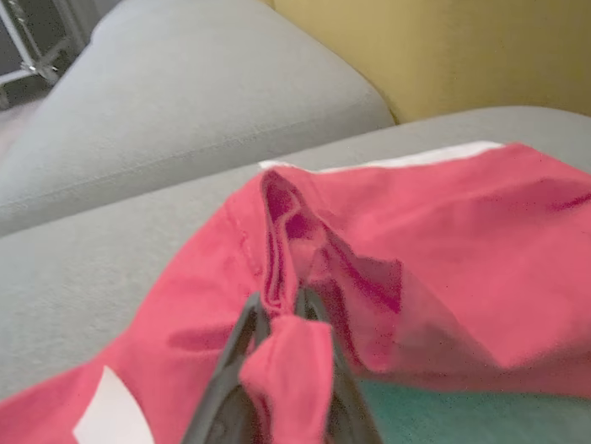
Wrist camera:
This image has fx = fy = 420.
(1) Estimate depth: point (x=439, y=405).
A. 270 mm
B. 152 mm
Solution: B. 152 mm
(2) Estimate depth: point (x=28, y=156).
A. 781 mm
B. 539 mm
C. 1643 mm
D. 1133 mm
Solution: B. 539 mm
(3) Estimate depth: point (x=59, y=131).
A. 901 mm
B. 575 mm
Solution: B. 575 mm
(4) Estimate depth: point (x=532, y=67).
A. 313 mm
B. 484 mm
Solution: B. 484 mm
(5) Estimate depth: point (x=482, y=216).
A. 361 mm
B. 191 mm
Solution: B. 191 mm
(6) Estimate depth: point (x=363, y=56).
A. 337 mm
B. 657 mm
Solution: B. 657 mm
